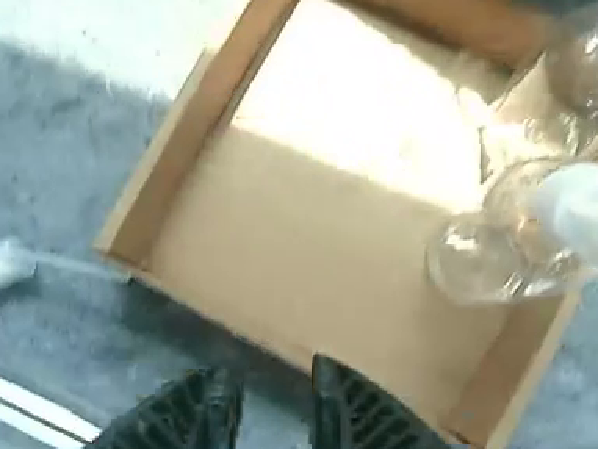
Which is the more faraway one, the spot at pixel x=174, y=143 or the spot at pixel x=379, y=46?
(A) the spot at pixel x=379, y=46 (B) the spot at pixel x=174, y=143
A

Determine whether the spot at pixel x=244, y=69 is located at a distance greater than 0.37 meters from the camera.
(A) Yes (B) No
B

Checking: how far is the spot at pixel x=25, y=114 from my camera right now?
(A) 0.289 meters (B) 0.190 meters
A

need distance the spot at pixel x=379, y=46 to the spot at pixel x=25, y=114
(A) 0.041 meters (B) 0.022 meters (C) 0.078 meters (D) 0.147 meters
D

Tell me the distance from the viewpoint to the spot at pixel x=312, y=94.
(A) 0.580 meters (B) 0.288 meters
B

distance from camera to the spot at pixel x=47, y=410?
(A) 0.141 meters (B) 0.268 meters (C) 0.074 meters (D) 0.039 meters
B

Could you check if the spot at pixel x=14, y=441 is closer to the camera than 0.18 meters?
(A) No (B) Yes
A

